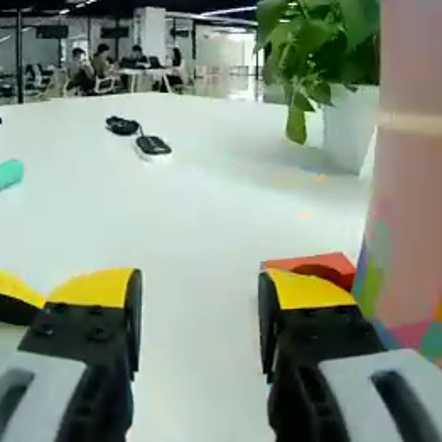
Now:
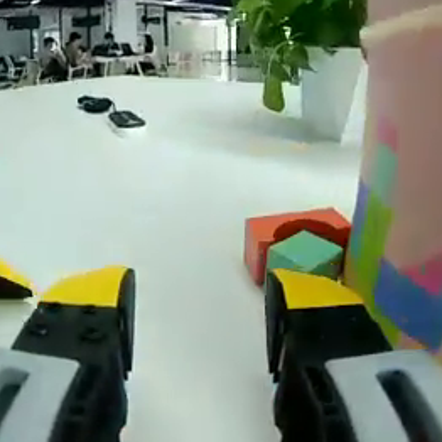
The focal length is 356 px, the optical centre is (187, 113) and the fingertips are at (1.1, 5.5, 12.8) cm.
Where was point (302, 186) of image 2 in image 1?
[318, 222]
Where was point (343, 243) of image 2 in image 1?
[347, 288]
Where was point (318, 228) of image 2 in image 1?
[326, 273]
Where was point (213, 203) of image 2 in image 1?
[233, 236]
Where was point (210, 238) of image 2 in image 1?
[228, 275]
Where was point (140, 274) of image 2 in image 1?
[149, 281]
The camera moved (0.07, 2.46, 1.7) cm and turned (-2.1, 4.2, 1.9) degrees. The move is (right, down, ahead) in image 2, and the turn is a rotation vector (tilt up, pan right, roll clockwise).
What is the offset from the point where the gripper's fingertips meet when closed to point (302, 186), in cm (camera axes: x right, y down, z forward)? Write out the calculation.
Same point in image 1: (318, 222)
Lens distortion: too large to triangulate
Depth ≈ 31.5 cm
Right of the camera ≈ 10.8 cm
Down from the camera ≈ 6.8 cm
Offset = (right, down, depth) - fingertips = (10.8, 6.8, 31.5) - (1.1, 5.5, 12.8) = (9.7, 1.3, 18.7) cm
Between the fingers? no
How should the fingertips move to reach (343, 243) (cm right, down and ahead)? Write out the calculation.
Same point in image 1: (347, 288)
Lens distortion: too large to triangulate
Depth ≈ 17.2 cm
Right of the camera ≈ 8.5 cm
Down from the camera ≈ 7.1 cm
Offset = (right, down, depth) - fingertips = (8.5, 7.1, 17.2) - (1.1, 5.5, 12.8) = (7.4, 1.6, 4.4) cm
Between the fingers? no
